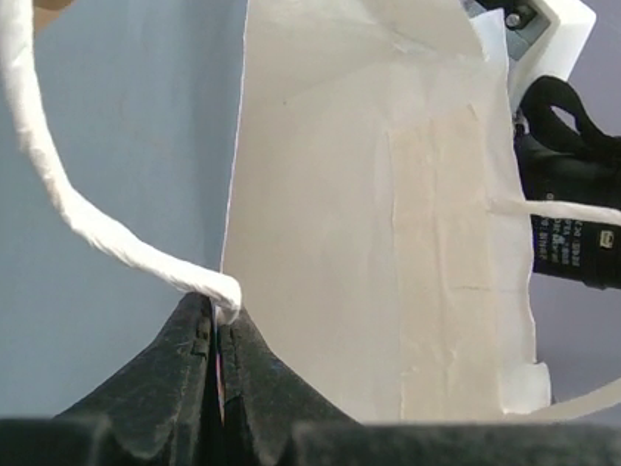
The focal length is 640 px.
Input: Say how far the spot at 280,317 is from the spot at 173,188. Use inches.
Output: 4.8 inches
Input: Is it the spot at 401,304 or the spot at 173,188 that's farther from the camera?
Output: the spot at 401,304
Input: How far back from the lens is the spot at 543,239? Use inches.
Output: 11.2 inches
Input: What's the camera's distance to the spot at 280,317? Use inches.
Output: 10.6 inches
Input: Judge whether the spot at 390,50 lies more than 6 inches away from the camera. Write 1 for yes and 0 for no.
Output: 1
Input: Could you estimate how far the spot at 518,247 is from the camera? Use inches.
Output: 10.0 inches
